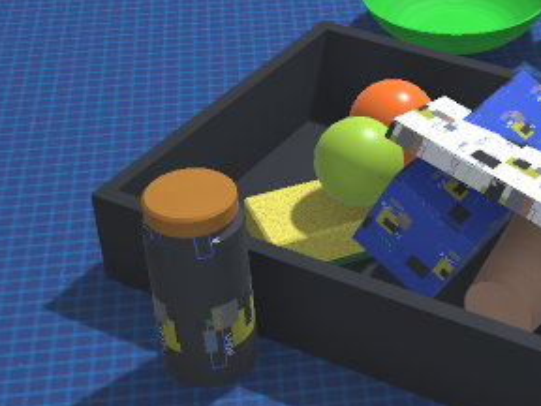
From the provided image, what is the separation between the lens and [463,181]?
856mm

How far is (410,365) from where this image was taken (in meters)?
0.874

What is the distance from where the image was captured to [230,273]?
2.814ft

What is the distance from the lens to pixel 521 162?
90.2 centimetres

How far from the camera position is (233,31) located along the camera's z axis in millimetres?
1323

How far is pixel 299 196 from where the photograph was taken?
40.02 inches
